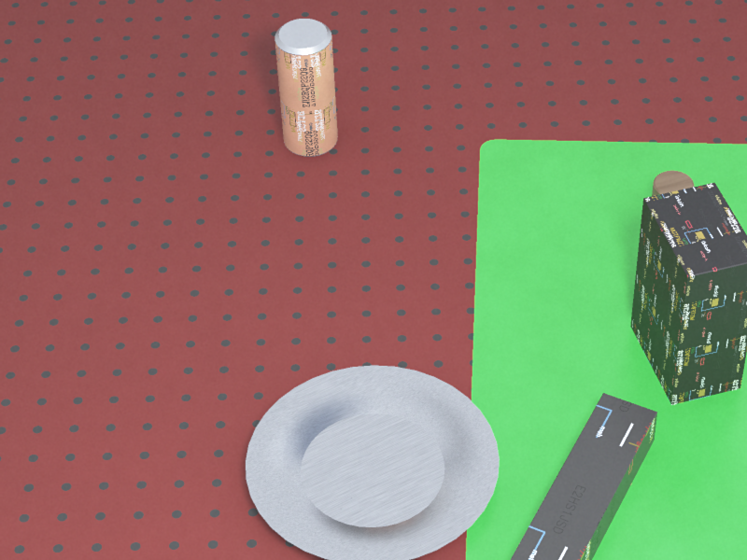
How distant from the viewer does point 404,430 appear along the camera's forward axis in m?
1.564

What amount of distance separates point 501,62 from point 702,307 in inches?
19.40

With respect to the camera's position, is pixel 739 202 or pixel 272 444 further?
pixel 739 202

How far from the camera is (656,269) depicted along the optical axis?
5.044 ft

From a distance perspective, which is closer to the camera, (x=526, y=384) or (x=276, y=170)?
(x=526, y=384)

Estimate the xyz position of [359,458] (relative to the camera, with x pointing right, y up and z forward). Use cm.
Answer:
(-1.2, -14.8, 154.4)

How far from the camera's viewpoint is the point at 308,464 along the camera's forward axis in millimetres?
1542

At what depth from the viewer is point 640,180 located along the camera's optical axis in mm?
1774

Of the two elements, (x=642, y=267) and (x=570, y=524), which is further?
(x=642, y=267)

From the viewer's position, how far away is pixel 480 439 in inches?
60.74

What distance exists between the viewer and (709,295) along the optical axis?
1.490 m

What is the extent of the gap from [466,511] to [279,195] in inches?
16.61

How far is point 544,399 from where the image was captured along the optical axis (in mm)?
1588

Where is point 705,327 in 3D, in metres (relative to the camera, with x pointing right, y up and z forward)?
(0.270, -0.038, 1.517)

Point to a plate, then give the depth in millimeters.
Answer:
(372, 464), 1540 millimeters

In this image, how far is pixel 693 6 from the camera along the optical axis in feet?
6.428

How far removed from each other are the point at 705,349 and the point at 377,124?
18.07 inches

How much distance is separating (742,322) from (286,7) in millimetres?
684
